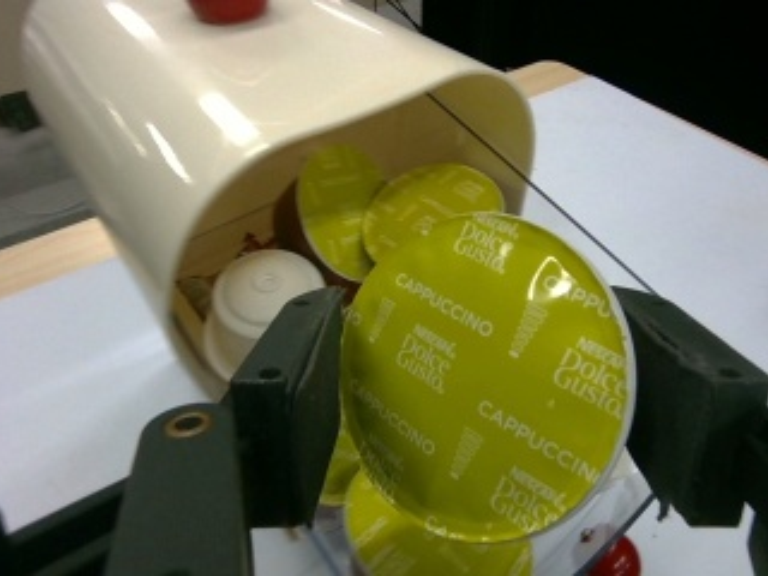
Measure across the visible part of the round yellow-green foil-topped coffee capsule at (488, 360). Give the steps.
Physical span ≈ 5.5 cm
Edge pixels: (488, 214), (488, 541)
Span in the image = 541 - 214 = 327 px
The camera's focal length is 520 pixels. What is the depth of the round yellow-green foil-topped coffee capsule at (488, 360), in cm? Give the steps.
Distance from the camera = focal length · physical span / span in the image = 520 · 5.5 / 327 = 8.7 cm
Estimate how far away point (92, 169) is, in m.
0.15
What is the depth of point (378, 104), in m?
0.12
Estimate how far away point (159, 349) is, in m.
0.33
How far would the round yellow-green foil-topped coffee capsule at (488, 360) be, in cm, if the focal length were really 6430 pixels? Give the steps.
Distance from the camera = focal length · physical span / span in the image = 6430 · 5.5 / 327 = 108.1 cm
